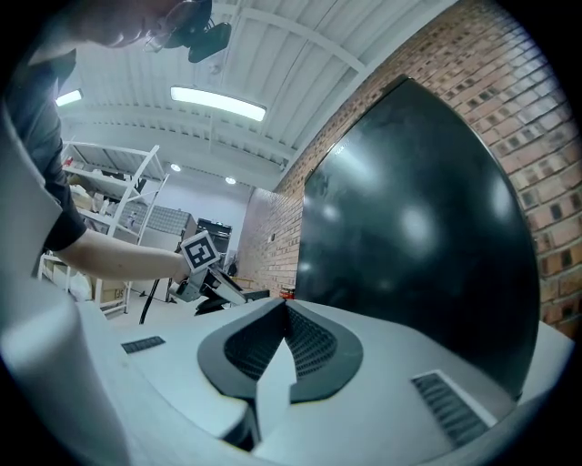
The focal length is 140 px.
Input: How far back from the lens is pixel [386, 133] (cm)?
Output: That's 16.3 cm.
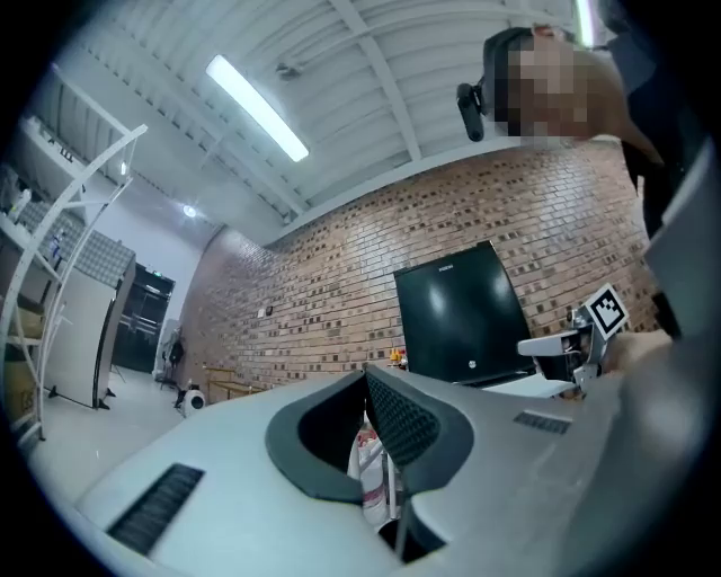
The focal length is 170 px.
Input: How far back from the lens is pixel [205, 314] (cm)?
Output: That's 250.1 cm.
